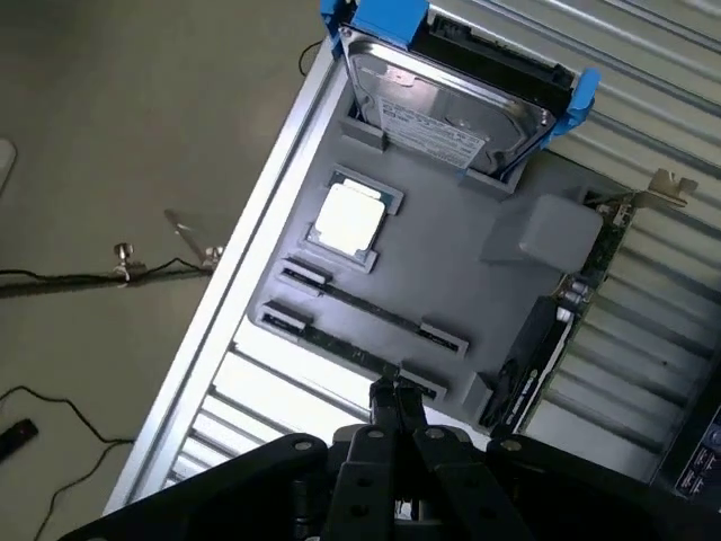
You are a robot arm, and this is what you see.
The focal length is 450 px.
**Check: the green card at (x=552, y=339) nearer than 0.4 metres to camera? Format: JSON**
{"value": true}

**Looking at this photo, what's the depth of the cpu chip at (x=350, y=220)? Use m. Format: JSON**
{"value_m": 0.319}

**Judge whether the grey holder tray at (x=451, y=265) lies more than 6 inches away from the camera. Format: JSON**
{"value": true}

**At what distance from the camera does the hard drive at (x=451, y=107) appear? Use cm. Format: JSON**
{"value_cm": 20.5}

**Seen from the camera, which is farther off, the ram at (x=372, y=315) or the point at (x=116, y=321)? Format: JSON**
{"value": "point at (x=116, y=321)"}

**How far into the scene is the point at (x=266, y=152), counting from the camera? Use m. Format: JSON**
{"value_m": 1.176}

